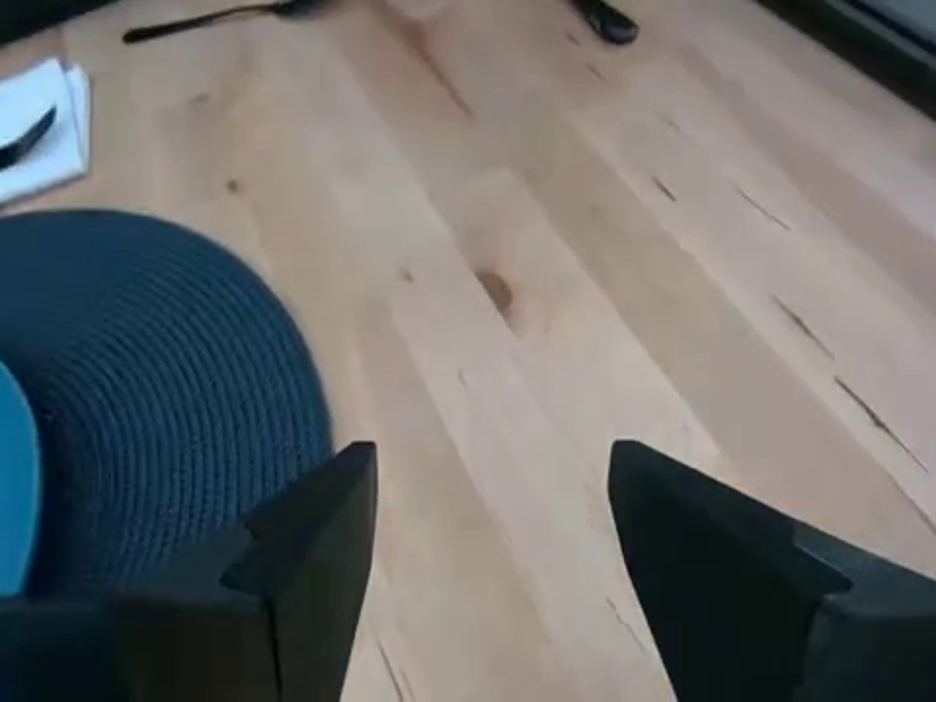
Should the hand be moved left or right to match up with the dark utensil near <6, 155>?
left
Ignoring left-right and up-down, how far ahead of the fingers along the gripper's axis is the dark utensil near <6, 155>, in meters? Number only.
0.325
